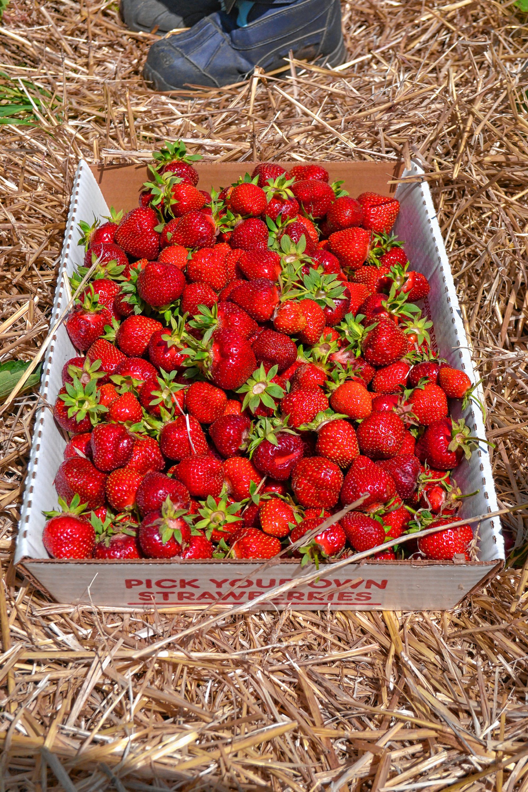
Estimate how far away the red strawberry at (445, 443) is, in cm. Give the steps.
Edges: (415, 446), (476, 446)
Physical size ≈ 4.2 cm
Size in the image = 476 - 415 = 61 px
Focal length ≈ 1030 px
Distance = focal length × physical size / size in the image = 1030 × 4.2 / 61 = 70.9 cm
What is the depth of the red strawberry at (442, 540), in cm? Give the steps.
Edges: (418, 539), (472, 539)
Physical size ≈ 3.5 cm
Size in the image = 472 - 418 = 54 px
Distance = focal length × physical size / size in the image = 1030 × 3.5 / 54 = 66.8 cm
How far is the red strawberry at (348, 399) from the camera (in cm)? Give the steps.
Edges: (329, 399), (371, 399)
Physical size ≈ 2.8 cm
Size in the image = 371 - 329 = 42 px
Distance = focal length × physical size / size in the image = 1030 × 2.8 / 42 = 68.7 cm
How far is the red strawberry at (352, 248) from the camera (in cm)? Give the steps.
Edges: (328, 239), (370, 239)
Physical size ≈ 3.3 cm
Size in the image = 370 - 328 = 42 px
Distance = focal length × physical size / size in the image = 1030 × 3.3 / 42 = 80.9 cm
